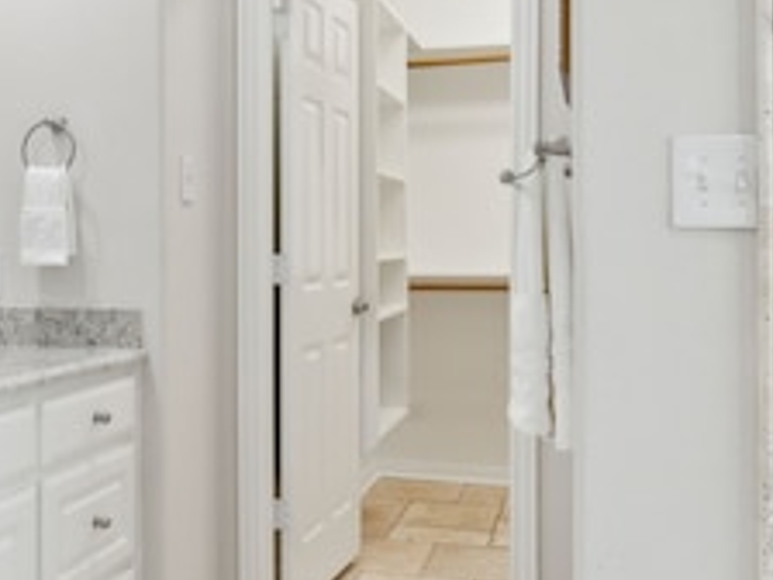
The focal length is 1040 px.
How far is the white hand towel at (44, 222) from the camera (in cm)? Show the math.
Endpoints: (47, 165), (47, 267)
Real span ≈ 26.2 cm
Span in pixels = 267 − 165 = 102 px
Distance = focal length × real span / span in pixels = 1040 × 26.2 / 102 = 267.1 cm
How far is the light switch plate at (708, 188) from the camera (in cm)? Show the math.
Endpoints: (714, 133), (714, 231)
Real span ≈ 12.8 cm
Span in pixels = 231 − 133 = 98 px
Distance = focal length × real span / span in pixels = 1040 × 12.8 / 98 = 135.8 cm
